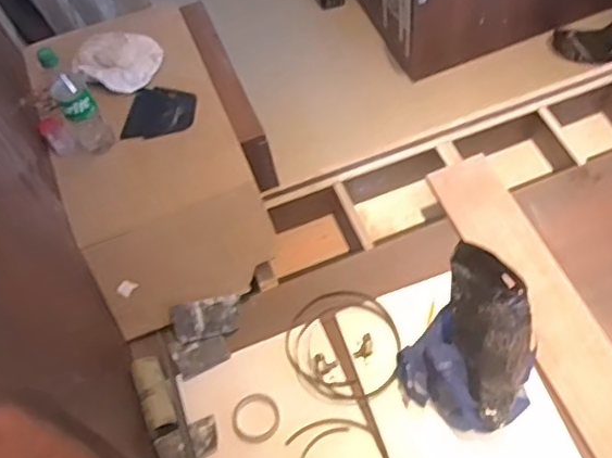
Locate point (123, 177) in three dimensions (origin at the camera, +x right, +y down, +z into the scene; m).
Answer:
(-0.345, -0.096, 1.263)

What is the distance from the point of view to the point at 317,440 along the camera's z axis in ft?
3.706

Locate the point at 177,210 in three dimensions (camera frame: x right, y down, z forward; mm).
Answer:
(-246, -34, 1268)

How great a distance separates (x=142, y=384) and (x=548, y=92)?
1158mm

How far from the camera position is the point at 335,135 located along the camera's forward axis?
2.094 metres

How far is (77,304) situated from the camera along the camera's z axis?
1.066 metres

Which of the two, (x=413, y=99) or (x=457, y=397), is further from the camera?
(x=413, y=99)

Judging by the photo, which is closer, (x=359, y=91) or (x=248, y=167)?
(x=248, y=167)

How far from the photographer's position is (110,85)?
1339 mm

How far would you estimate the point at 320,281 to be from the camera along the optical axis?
1.349 m

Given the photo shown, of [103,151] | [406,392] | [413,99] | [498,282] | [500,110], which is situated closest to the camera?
[498,282]

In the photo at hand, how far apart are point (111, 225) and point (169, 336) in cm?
24.2

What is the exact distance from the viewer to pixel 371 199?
1527 mm

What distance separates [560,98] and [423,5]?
47.6 centimetres

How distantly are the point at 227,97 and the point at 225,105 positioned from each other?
0.022m

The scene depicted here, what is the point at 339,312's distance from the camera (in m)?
1.250

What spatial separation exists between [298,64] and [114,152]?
0.963 metres

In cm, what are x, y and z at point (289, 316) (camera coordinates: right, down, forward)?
(-3.1, 18.3, 130.7)

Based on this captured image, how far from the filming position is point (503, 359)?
37.35 inches

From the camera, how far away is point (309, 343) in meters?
1.188

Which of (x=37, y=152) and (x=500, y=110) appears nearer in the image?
(x=37, y=152)

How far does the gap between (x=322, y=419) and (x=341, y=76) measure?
128.3cm

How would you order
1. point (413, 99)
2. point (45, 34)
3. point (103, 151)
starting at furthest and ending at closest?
1. point (413, 99)
2. point (45, 34)
3. point (103, 151)
